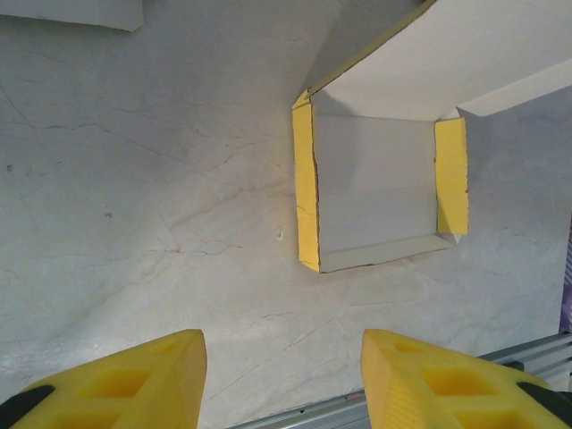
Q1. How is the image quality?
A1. Fairly soft, with muted, even light

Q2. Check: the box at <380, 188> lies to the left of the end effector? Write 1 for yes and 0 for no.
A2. 0

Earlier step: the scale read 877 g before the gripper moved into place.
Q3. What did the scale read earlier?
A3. 877 g

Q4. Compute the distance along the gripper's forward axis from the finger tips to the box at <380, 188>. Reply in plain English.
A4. Along where the gripper points, the separation between its tips and the box at <380, 188> is 27.0 centimeters.

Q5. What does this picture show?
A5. It shows an open cardboard box with yellow side flaps on a pale surface, seen from above between two yellow gripper fingers.

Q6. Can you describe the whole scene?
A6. An open, empty-looking cardboard box with a greyish inside and yellow flaps lies on a light grey, marble-patterned surface. Two yellow gripper fingers reach in from the bottom of the view. Part of another pale object shows at the top left, and a metal rail runs along the lower right.

